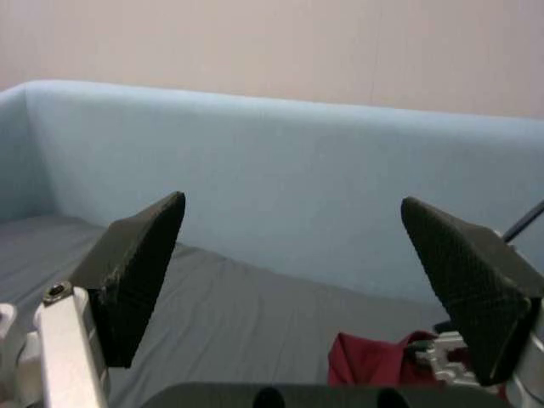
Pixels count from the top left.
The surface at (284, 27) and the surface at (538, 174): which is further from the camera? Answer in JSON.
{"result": "surface at (284, 27)"}

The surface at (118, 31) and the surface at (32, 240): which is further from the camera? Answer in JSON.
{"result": "surface at (118, 31)"}

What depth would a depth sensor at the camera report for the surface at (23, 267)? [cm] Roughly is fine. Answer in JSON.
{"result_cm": 61}

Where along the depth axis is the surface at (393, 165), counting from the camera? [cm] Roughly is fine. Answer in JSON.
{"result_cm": 64}

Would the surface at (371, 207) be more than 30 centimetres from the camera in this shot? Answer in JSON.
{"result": true}

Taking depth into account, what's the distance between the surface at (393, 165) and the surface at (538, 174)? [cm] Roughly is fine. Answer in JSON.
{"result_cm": 29}

